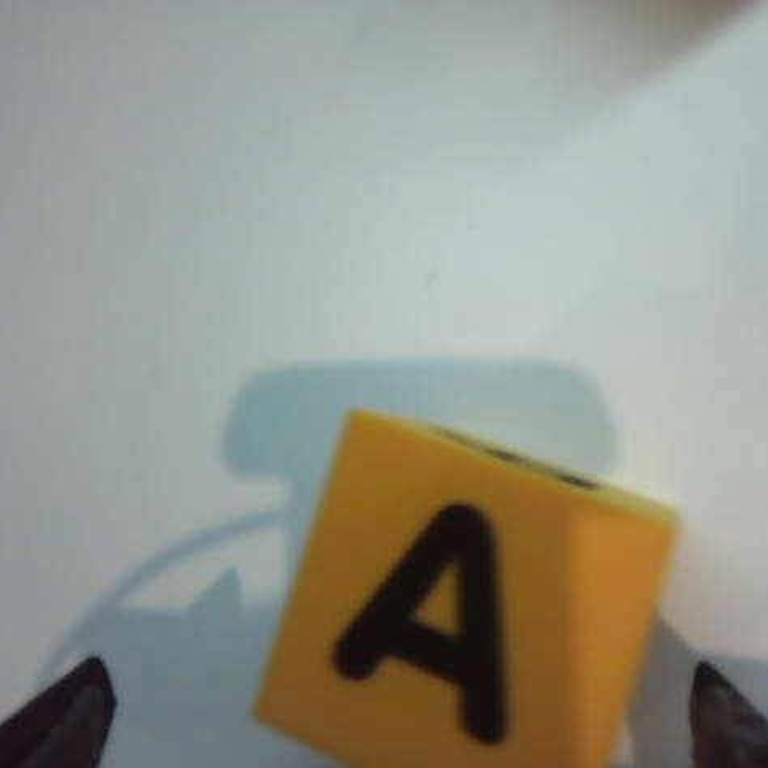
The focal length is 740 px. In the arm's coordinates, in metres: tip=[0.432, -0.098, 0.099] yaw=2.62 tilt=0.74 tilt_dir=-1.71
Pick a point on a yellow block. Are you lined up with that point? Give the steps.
Yellow block: at (462, 625)
Where the gripper would land if lowered straight down: (409, 681)
Error right in the image ≈ 0.007 m
Error up in the image ≈ 0.008 m
Image right, in the arm's axes = (cos(yaw), sin(yaw)) = (cos(2.62), sin(2.62)) = (-0.867, 0.498)
Image up, in the arm's axes = (-sin(yaw), cos(yaw)) = (-0.498, -0.867)
Move = error right × image right + error up × image up = 0.007 × (-0.867, 0.498) + 0.008 × (-0.498, -0.867) = (-0.010, -0.003) m
New position = tip + move = (0.432, -0.098) + (-0.010, -0.003) = (0.422, -0.101) m
Distance to move = √((-0.010)² + (-0.003)²) = 0.010 m
Lined up (within 0.02 m)? 0.010 < 0.02, so yes
